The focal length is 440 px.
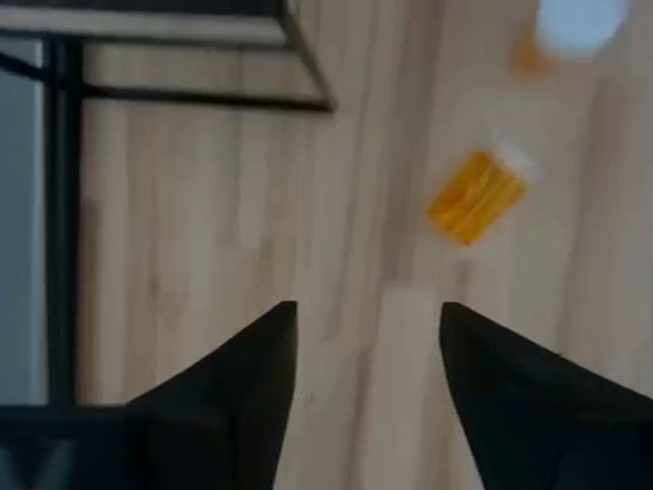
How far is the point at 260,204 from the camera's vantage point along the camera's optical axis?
345 millimetres

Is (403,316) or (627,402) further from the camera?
(403,316)

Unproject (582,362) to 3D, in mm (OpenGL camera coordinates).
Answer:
(196, -90, -330)

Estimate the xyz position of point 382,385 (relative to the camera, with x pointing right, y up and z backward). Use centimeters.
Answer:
(4.5, -11.3, -35.0)

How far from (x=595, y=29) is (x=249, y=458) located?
28.5cm

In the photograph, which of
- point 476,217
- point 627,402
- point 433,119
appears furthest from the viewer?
point 433,119

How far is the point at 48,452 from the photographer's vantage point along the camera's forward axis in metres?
0.03

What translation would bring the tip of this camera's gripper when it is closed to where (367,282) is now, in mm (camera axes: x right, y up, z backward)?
(20, -9, -232)

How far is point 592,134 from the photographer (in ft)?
1.02

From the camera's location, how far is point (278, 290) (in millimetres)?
351

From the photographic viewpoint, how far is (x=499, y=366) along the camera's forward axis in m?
0.08

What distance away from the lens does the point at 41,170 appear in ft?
1.16

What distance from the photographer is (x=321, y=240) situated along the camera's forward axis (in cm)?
34.2

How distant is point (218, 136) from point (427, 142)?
0.16 metres

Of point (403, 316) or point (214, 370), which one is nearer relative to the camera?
point (214, 370)

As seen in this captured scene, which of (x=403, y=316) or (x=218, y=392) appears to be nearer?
(x=218, y=392)

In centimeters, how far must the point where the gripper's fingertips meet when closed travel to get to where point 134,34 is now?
17.2

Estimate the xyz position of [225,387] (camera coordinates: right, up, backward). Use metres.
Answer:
(-0.015, -0.021, -0.064)

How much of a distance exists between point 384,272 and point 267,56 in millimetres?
185

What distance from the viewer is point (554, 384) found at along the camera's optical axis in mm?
65

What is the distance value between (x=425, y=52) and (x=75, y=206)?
29.8 cm

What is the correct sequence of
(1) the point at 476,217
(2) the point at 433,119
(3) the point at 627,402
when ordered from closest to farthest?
(3) the point at 627,402
(1) the point at 476,217
(2) the point at 433,119

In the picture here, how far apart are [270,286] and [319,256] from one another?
0.152 ft

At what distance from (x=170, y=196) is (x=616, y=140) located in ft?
1.10

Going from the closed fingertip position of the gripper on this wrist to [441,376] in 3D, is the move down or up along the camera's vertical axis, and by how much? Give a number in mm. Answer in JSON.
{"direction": "down", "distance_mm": 83}

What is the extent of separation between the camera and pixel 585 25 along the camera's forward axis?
0.797 feet

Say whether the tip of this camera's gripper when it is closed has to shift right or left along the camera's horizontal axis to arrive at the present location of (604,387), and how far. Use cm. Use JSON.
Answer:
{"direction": "right", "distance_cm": 3.0}
